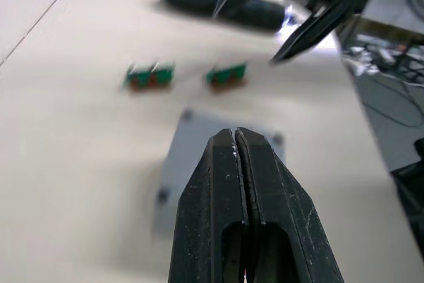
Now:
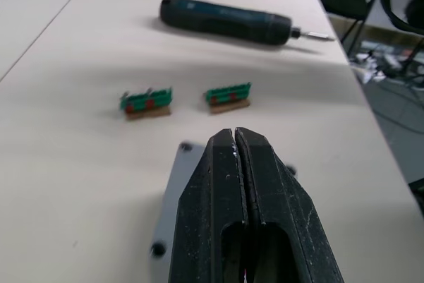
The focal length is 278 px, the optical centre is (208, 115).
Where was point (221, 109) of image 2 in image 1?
[220, 87]
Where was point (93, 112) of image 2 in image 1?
[99, 85]
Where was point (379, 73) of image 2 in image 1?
[373, 66]
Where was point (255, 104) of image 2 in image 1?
[252, 84]
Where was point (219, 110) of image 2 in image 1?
[218, 89]
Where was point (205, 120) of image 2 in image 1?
[205, 97]
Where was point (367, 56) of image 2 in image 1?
[362, 49]
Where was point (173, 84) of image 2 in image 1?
[174, 63]
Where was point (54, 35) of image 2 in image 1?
[60, 11]
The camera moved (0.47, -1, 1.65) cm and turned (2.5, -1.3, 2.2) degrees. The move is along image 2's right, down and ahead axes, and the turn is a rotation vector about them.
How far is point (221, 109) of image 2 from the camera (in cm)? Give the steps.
Same point in image 1: (220, 87)
Lens distortion: small
With the camera's turn undone = (220, 87) rotated by (-2.5, 1.3, -2.2) degrees = (225, 99)
Disparity in y = 99 − 109 = -10 px
Pixels from centre = 99 − 115 = -16 px
Depth = (focal length × move down − pixels from centre × move ahead) ÷ disparity = (278 × (-1) − (-16) × 1.65) ÷ (-10) = (-278 − (-26.4)) ÷ (-10) = -251.6 ÷ (-10) = 25.2 cm
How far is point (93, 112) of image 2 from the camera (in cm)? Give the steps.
Same point in image 1: (99, 85)
Lens distortion: small
With the camera's turn undone = (99, 85) rotated by (-2.5, 1.3, -2.2) degrees = (106, 101)
Disparity in x = 106 − 93 = 13 px
Pixels from centre = 106 − 208 = -102 px
Depth = (focal length × move right − pixels from centre × move ahead) ÷ disparity = (278 × 0.47 − (-102) × 1.65) ÷ 13 = (130.66 − (-168.3)) ÷ 13 = 298.96 ÷ 13 = 23.0 cm
